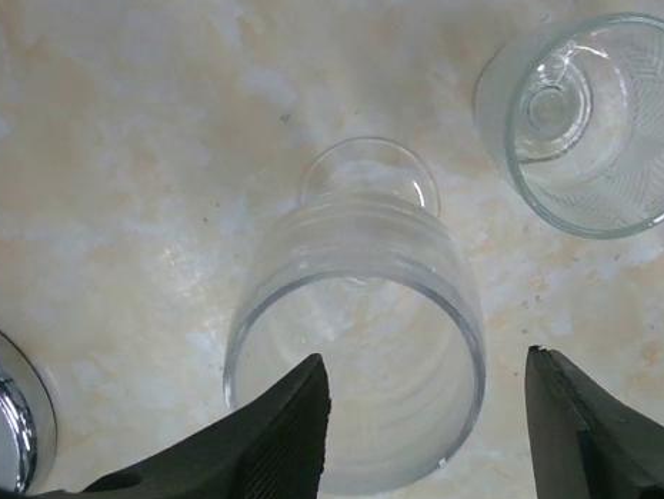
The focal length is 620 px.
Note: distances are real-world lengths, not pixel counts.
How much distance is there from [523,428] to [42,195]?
0.903 feet

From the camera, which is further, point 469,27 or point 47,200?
point 47,200

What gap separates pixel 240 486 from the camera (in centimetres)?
7.9

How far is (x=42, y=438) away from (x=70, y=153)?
151 millimetres

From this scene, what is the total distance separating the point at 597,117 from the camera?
28.4cm

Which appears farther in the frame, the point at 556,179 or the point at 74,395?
the point at 74,395

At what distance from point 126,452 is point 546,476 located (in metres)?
0.293

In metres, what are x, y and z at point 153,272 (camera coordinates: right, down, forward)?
(-0.087, 0.012, 0.326)

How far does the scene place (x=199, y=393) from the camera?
345 mm

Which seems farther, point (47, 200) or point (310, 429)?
point (47, 200)

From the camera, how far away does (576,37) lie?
0.573 ft

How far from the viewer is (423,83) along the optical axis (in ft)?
0.945

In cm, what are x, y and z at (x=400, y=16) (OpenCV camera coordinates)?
(3.1, -10.4, 28.1)

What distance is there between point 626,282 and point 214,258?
0.213 metres

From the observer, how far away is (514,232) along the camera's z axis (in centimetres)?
30.4

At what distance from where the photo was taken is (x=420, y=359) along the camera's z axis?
325mm

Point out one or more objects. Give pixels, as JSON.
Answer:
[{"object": "patterned glass", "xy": [603, 122]}, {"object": "clear wine glass", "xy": [356, 322]}]

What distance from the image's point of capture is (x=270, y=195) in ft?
1.017
